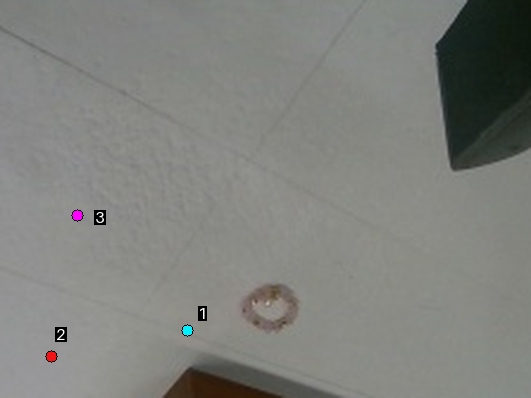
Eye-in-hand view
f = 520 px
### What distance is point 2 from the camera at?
about 239 millimetres

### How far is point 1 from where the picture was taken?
about 245 millimetres

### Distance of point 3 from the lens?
about 203 millimetres

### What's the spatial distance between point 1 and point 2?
about 65 millimetres

